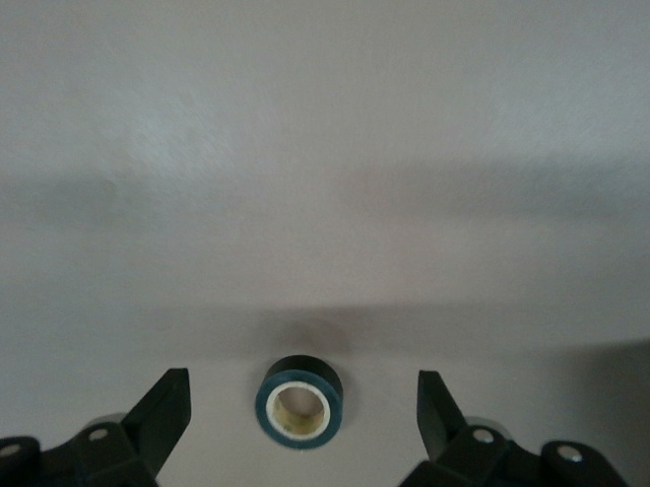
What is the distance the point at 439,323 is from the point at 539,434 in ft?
0.314

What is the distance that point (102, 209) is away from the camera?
229 mm

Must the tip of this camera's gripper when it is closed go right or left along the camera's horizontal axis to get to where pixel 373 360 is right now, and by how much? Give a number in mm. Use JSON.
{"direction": "right", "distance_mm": 37}

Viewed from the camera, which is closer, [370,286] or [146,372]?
[370,286]

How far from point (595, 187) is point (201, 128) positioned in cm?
21.3

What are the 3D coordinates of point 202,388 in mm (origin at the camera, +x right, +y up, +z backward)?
(-79, -89, -248)

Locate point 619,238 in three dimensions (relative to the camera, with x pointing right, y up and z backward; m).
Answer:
(0.157, 0.005, -0.210)

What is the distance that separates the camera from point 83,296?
24.1cm

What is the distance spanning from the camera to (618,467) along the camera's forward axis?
0.237 meters

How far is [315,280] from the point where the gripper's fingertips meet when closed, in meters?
0.077

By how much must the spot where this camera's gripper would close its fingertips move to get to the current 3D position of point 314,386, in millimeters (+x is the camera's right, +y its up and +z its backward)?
(3, -15, -54)

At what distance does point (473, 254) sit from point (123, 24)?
22.5cm

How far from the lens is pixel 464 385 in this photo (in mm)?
234

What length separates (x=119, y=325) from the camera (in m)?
0.243

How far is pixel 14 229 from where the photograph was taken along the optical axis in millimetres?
236

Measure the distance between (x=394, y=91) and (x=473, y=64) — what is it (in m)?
0.042

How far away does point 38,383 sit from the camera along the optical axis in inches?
10.09

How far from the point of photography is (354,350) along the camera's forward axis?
23.5cm

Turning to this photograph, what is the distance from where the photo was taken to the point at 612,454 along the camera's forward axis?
0.774 feet

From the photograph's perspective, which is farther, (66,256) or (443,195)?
(66,256)

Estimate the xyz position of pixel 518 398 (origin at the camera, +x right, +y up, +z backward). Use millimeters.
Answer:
(113, -90, -233)

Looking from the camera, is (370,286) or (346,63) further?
(370,286)

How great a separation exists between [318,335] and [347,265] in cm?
4.7

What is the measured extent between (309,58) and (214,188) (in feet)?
0.283

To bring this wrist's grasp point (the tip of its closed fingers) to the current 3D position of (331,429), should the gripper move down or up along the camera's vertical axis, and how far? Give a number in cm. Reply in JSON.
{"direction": "down", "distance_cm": 4.2}
